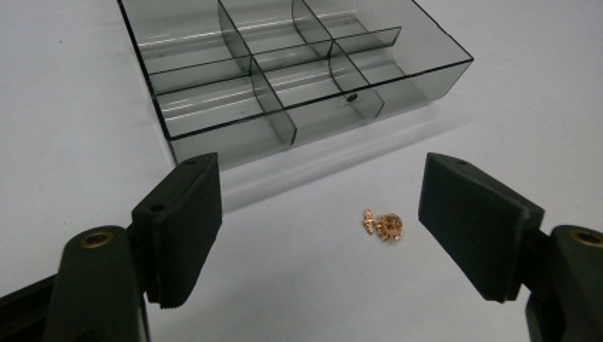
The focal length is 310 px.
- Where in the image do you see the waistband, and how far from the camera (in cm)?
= Not in frame
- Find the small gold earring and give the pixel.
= column 384, row 225
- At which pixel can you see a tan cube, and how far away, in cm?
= No tan cube visible
